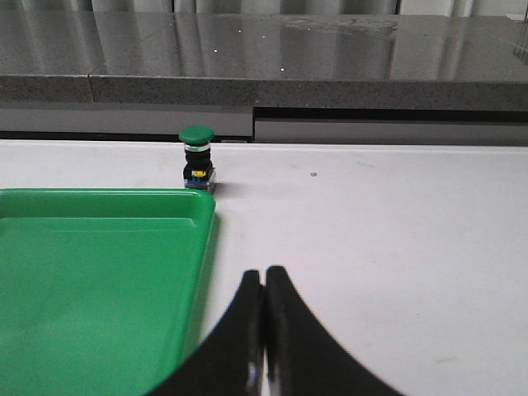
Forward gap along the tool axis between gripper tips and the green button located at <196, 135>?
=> It's 33.3cm.
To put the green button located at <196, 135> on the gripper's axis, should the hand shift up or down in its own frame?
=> The gripper should go down.
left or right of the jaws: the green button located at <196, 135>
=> Looks like left.
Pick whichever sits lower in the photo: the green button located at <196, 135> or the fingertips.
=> The fingertips are lower in the photo.
